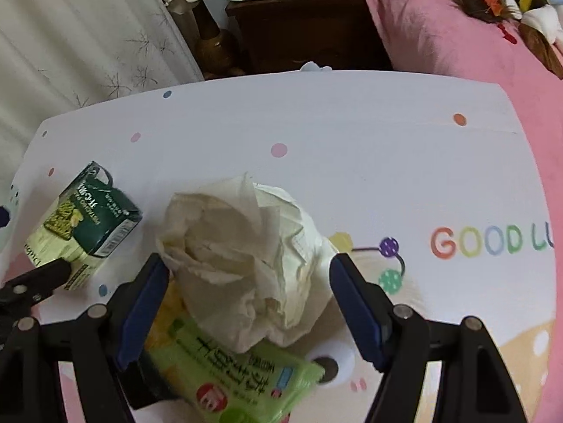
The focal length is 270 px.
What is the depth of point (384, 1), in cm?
53.0
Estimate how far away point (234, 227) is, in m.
0.109
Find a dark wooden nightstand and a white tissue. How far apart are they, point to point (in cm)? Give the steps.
Dark wooden nightstand: at (327, 28), depth ≈ 71.5 cm
White tissue: at (249, 258), depth ≈ 10.6 cm
Difference across the image ≈ 57.6 cm
Depth difference = 71.5 - 10.6 = 60.9 cm
Distance = √(difference across the image² + depth difference²) = √(57.6² + 60.9²) = 83.8 cm
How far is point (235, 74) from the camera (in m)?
1.071
